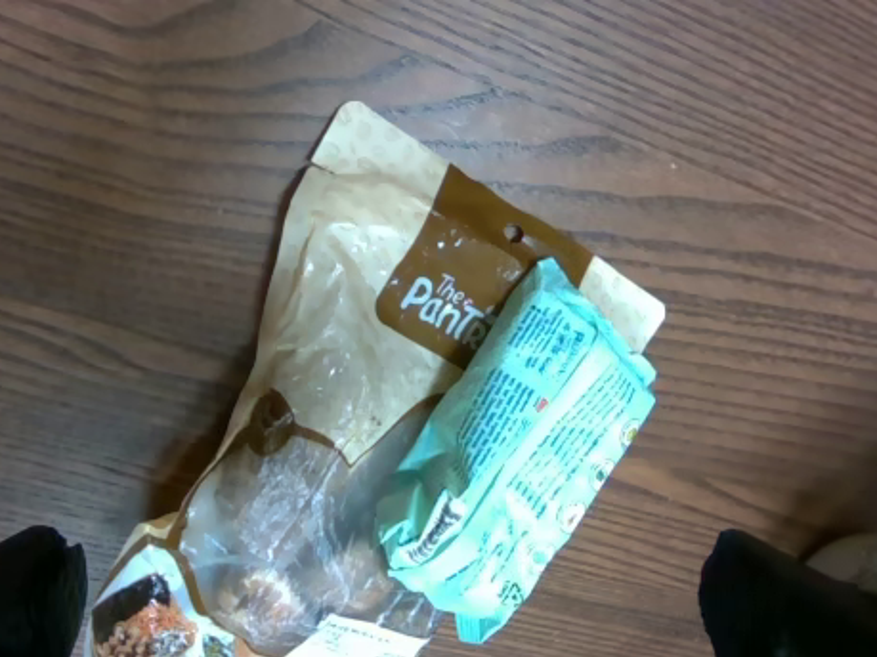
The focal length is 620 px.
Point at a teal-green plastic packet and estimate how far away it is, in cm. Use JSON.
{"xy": [545, 409], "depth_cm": 21.5}
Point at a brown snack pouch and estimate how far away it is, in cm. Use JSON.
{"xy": [409, 249], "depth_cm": 21.4}
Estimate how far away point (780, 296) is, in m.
0.261
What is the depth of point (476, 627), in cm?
23.0
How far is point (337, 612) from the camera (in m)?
0.229
